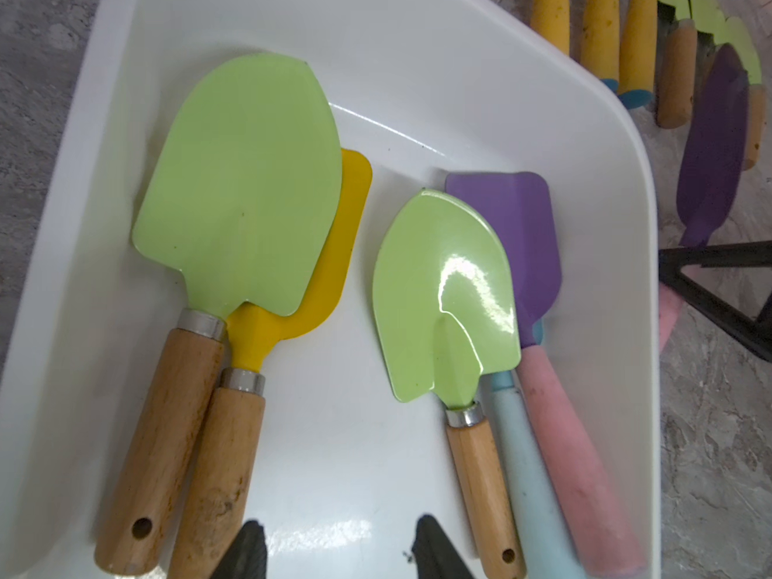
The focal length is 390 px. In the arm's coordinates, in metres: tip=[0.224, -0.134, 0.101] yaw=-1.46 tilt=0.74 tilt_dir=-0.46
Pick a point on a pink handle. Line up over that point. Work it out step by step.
Pink handle: at (609, 549)
Spot straight below the gripper: (256, 462)
Gap right in the picture ≈ 0.139 m
Gap up in the picture ≈ -0.036 m
Picture right, in the arm's axes = (cos(yaw), sin(yaw)) = (cos(-1.46), sin(-1.46)) = (0.111, -0.994)
Picture up, in the arm's axes = (-sin(yaw), cos(yaw)) = (0.994, 0.111)
Move = gap right × picture right + gap up × picture up = 0.139 × (0.111, -0.994) + (-0.036) × (0.994, 0.111) = (-0.020, -0.142) m
Target = tip + move = (0.224, -0.134) + (-0.020, -0.142) = (0.204, -0.276) m
Distance to move = √((-0.020)² + (-0.142)²) = 0.143 m
Lined up before moving (within 0.02 m)? 0.143 ≥ 0.02, so no
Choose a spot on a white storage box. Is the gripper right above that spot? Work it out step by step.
White storage box: at (453, 92)
Spot straight below the gripper: (256, 462)
Gap right in the picture ≈ 0.087 m
Gap up in the picture ≈ 0.166 m
Picture right, in the arm's axes = (cos(yaw), sin(yaw)) = (cos(-1.46), sin(-1.46)) = (0.111, -0.994)
Picture up, in the arm's axes = (-sin(yaw), cos(yaw)) = (0.994, 0.111)
Move = gap right × picture right + gap up × picture up = 0.087 × (0.111, -0.994) + 0.166 × (0.994, 0.111) = (0.175, -0.068) m
Target = tip + move = (0.224, -0.134) + (0.175, -0.068) = (0.399, -0.202) m
Distance to move = √(0.175² + (-0.068)²) = 0.188 m
Lined up (within 0.02 m)? 0.188 ≥ 0.02, so no
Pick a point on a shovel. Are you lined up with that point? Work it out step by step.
Shovel: at (235, 215)
Spot straight below the gripper: (256, 462)
Gap right in the picture ≈ -0.017 m
Gap up in the picture ≈ 0.092 m
Picture right, in the arm's axes = (cos(yaw), sin(yaw)) = (cos(-1.46), sin(-1.46)) = (0.111, -0.994)
Picture up, in the arm's axes = (-sin(yaw), cos(yaw)) = (0.994, 0.111)
Move = gap right × picture right + gap up × picture up = -0.017 × (0.111, -0.994) + 0.092 × (0.994, 0.111) = (0.090, 0.027) m
Target = tip + move = (0.224, -0.134) + (0.090, 0.027) = (0.314, -0.107) m
Distance to move = √(0.090² + 0.027²) = 0.094 m
Lined up (within 0.02 m)? 0.094 ≥ 0.02, so no
